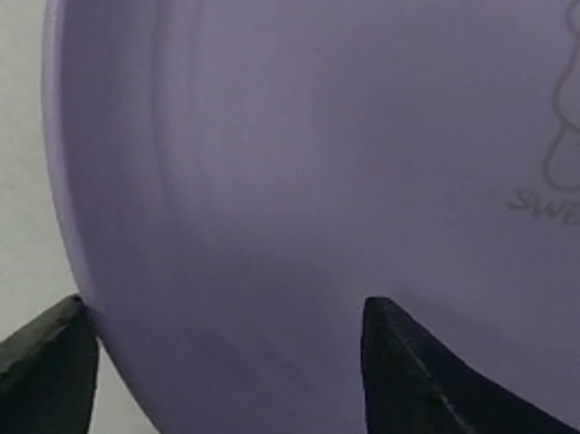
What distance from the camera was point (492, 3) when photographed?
5.48 inches

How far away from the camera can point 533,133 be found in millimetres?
148

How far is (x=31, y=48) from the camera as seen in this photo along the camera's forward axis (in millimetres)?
144

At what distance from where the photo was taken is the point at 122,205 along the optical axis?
0.139 meters

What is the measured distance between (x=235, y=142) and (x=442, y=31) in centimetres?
3.9

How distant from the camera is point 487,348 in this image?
0.162m

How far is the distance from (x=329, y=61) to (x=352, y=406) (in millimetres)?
65

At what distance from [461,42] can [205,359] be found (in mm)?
70

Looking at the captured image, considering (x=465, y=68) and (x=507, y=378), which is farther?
(x=507, y=378)

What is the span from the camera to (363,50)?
0.141m

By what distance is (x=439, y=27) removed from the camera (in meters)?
0.140

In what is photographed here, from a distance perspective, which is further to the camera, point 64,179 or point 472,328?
point 472,328

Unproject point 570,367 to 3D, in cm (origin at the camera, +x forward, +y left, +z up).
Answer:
(16.4, -5.3, -2.8)

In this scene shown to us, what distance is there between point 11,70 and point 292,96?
0.049 m

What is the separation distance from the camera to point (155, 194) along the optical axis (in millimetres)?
143

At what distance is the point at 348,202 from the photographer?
15.0 cm

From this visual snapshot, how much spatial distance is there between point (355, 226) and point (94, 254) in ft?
0.151

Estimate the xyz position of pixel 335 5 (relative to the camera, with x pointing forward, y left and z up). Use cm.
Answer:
(13.7, -0.7, 3.4)

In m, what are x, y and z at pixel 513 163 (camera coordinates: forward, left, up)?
(0.150, -0.039, 0.009)

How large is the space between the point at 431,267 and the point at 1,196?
0.260 ft
